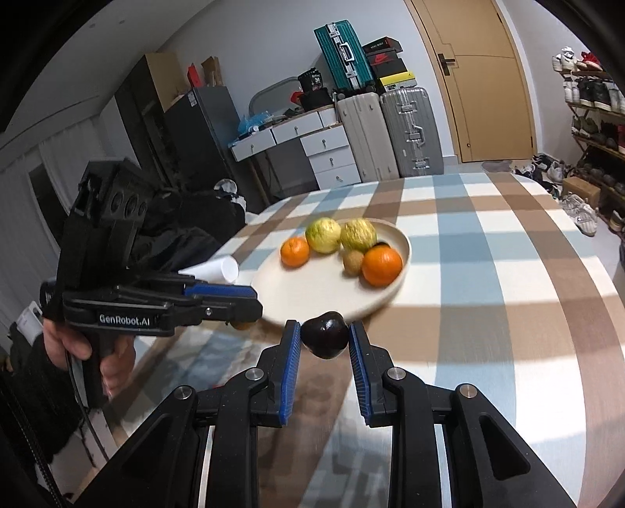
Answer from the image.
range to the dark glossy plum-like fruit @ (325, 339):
0.115 metres
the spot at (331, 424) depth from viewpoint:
0.154 metres
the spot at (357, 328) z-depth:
0.110 metres
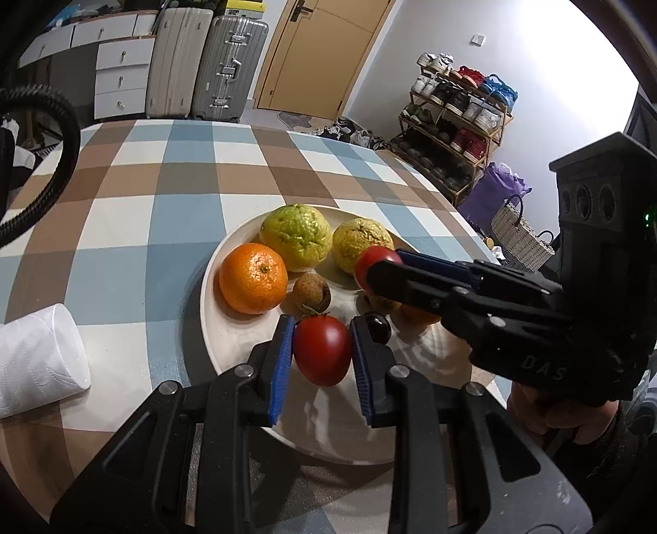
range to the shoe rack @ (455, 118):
1.425 metres
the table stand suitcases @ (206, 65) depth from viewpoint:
1.110 metres
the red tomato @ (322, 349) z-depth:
0.103 metres
